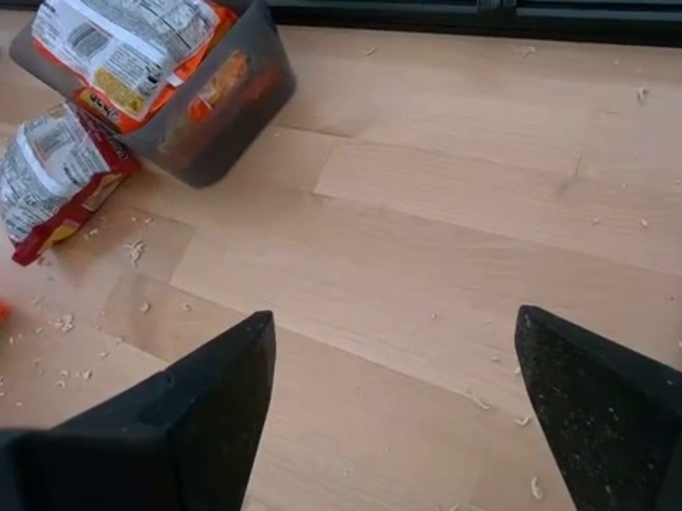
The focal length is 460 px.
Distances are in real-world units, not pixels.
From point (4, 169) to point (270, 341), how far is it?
39.1 centimetres

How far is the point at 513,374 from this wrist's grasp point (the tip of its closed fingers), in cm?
15.6

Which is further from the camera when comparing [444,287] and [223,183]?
[223,183]

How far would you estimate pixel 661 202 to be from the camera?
247 mm

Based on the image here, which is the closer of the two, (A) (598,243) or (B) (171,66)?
(A) (598,243)

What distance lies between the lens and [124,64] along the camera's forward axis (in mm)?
317

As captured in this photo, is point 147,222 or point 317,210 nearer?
point 317,210

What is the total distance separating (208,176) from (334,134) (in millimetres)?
99

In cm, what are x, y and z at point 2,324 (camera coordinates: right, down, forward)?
(-26.9, 5.5, 37.2)

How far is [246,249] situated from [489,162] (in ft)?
0.564

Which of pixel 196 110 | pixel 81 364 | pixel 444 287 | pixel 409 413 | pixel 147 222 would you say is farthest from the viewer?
pixel 147 222

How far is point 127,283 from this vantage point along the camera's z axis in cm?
34.7

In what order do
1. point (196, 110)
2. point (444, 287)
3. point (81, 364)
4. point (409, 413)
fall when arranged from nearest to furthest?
1. point (409, 413)
2. point (444, 287)
3. point (196, 110)
4. point (81, 364)

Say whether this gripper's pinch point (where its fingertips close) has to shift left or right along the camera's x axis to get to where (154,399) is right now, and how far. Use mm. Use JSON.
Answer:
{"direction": "left", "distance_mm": 40}

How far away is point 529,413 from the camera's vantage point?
9.02 inches

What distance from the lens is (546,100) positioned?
0.294 meters

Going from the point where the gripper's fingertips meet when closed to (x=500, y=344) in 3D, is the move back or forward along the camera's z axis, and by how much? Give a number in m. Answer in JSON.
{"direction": "forward", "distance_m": 0.137}

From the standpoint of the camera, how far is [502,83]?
0.309m

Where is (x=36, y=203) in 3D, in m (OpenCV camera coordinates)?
(-0.233, -0.040, 0.358)

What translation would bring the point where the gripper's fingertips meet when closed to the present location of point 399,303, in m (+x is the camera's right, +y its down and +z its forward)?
(0.021, 0.010, 0.165)

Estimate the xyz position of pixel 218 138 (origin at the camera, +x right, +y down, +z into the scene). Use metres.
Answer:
(-0.087, -0.083, 0.329)

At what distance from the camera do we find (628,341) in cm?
22.7

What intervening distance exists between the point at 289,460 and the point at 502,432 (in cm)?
11.7

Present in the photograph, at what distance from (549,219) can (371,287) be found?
111 mm

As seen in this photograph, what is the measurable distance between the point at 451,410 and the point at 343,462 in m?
0.065

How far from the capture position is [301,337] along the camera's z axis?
285 millimetres

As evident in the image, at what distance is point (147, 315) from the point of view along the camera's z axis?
330 mm
